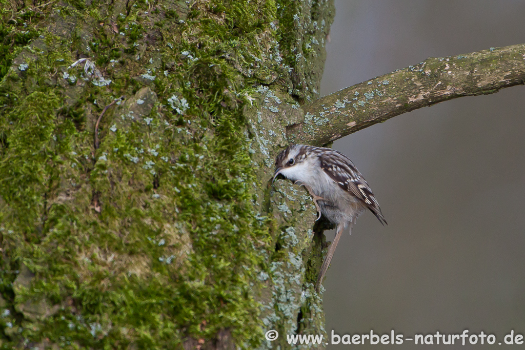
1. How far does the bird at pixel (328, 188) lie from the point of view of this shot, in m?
0.336m.
